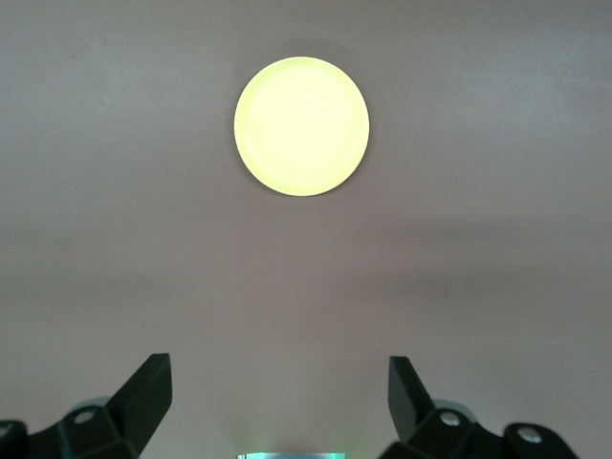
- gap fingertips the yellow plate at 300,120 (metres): 0.41
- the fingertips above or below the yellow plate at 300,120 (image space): below
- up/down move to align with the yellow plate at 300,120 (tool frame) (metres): up: 0.17
